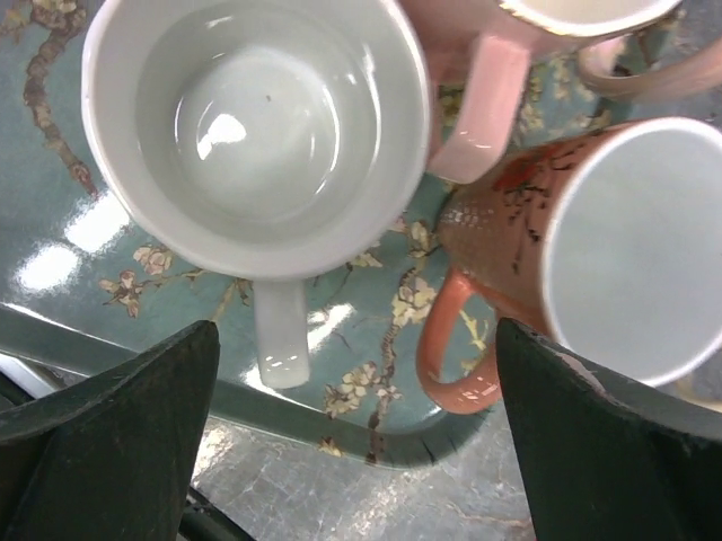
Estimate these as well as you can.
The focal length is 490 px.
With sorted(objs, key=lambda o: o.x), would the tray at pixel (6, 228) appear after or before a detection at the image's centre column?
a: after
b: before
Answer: b
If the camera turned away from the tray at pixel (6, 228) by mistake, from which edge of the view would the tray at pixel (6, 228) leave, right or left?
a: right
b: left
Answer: b
